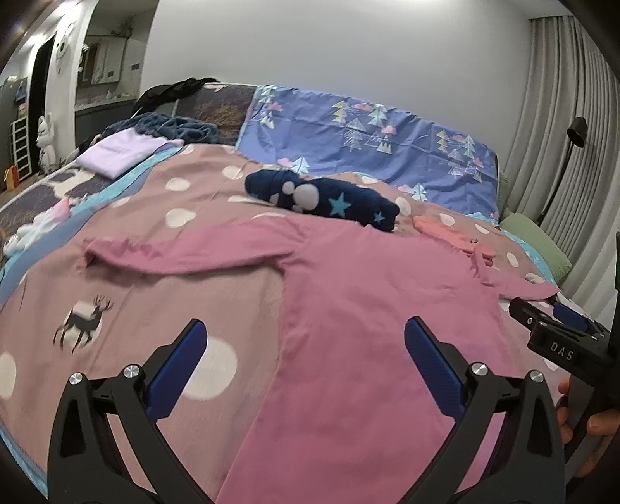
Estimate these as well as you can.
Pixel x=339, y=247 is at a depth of 421 millimetres.
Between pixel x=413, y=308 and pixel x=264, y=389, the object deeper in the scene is pixel x=413, y=308.
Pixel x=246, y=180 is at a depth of 558 millimetres.
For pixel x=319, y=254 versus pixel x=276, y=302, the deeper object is pixel x=319, y=254.
